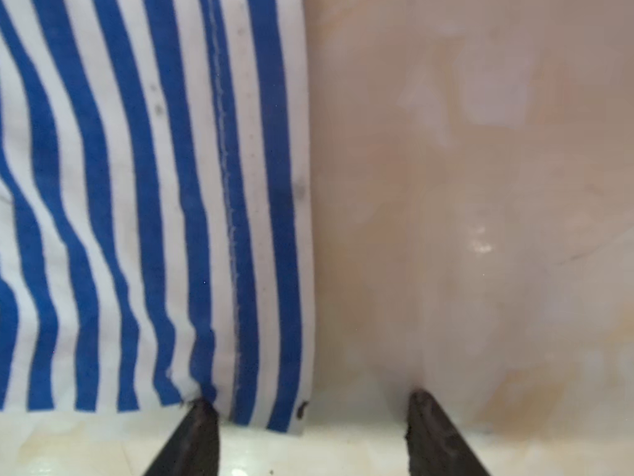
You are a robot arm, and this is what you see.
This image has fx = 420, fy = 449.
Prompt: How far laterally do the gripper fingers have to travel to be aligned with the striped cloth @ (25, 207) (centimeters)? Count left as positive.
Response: 5.7

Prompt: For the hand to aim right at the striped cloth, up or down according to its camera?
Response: up

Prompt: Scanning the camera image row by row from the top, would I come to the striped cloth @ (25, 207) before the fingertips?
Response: yes

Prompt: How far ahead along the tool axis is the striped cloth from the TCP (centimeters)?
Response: 1.2

